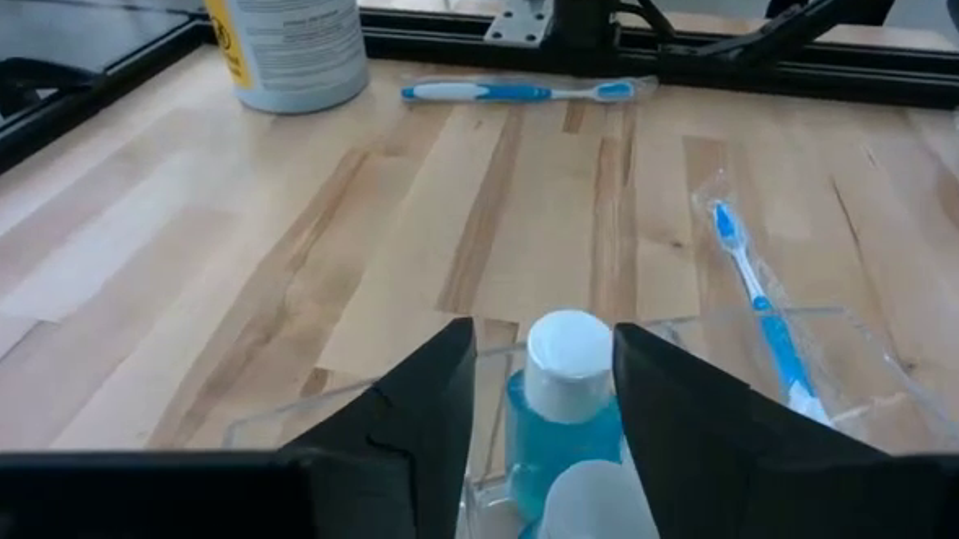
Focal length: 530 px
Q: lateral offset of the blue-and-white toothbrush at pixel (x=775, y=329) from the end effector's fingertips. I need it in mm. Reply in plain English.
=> Relative to the jaws, the side-to-side position of the blue-and-white toothbrush at pixel (x=775, y=329) is 123 mm to the right.
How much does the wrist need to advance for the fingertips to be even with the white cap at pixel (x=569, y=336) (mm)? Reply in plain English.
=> The approach-axis offset between the TCP and the white cap at pixel (x=569, y=336) is 22 mm.
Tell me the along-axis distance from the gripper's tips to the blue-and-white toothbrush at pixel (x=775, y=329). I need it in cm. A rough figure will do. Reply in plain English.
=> Looking down the gripper's axis, the fingertips are behind the blue-and-white toothbrush at pixel (x=775, y=329) by 13 cm.
